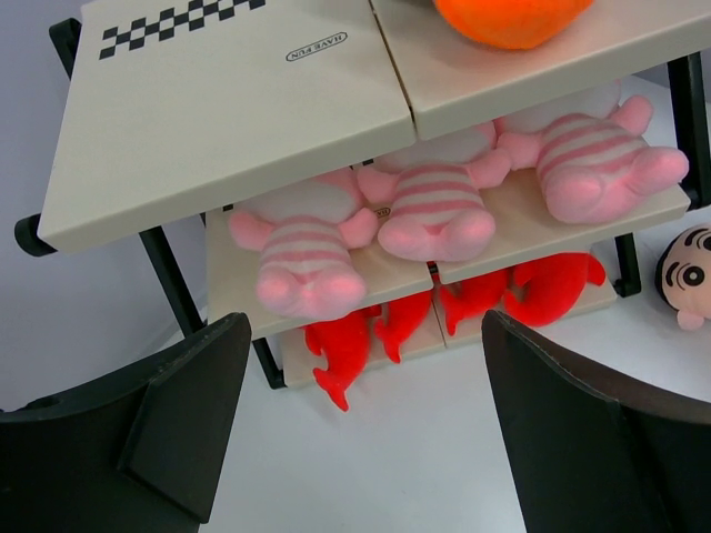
Imagine wiping the image blank with a sideways stroke beginning at the left border. Does the checkered strip vanish ahead of the centre point?

yes

Where would you grab the orange-shorted doll, its left or right side, to pull it out toward the nearest side edge of the image?

right

Pushing the orange-shorted doll leftward: does that bring it nearer the image centre?

yes

Which fits the blank to make this false, farther from or closer to: 'the orange-shorted doll is ___ the camera than the checkered strip'?

farther from

Which direction, right or left, do you sweep the checkered strip to get it closer to the gripper, as the camera sees it?

right

Taking the top-left corner as the origin, which would have the minimum y pixel coordinate, the pale pink plush animal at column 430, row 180 or the checkered strip?

the checkered strip

